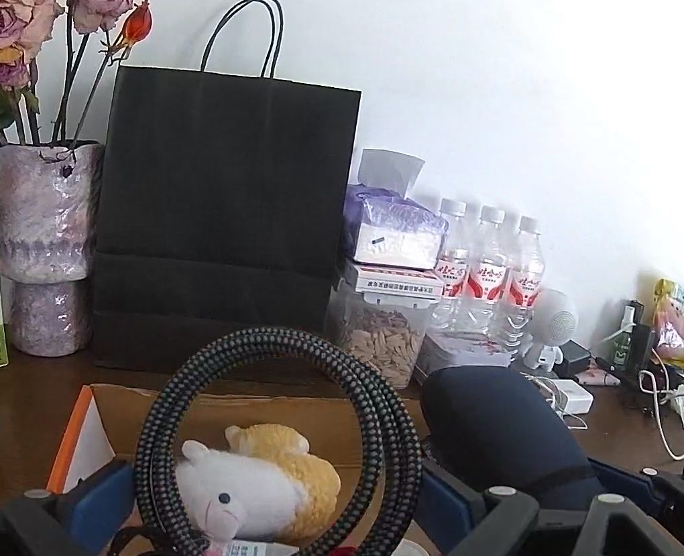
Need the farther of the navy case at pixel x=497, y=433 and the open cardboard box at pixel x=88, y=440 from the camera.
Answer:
the open cardboard box
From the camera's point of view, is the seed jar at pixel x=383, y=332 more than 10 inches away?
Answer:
yes
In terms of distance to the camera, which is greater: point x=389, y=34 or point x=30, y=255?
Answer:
point x=389, y=34
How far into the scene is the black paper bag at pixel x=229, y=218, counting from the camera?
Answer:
19.9 inches
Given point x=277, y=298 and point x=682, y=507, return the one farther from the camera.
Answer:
point x=277, y=298
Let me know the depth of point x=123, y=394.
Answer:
13.6 inches
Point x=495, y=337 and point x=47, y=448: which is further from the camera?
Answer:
point x=495, y=337
